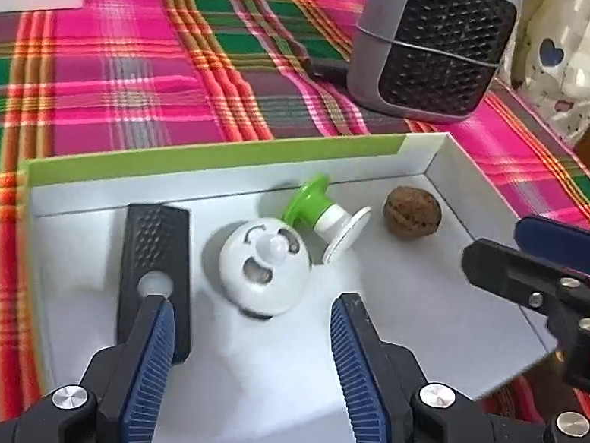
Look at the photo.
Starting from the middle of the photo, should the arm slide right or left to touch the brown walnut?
right

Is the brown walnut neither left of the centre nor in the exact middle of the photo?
yes

